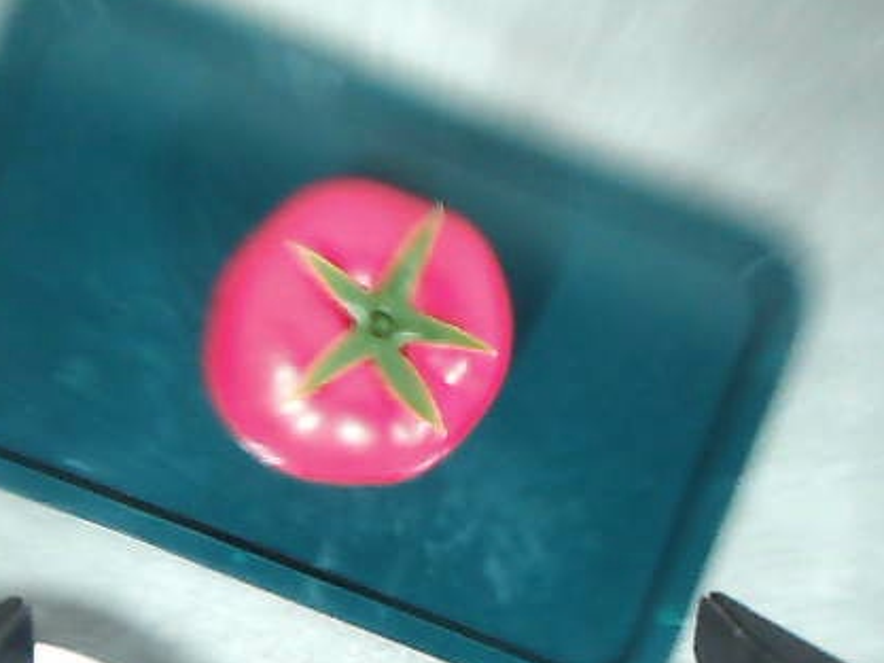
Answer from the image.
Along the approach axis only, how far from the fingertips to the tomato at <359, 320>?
roughly 12 cm

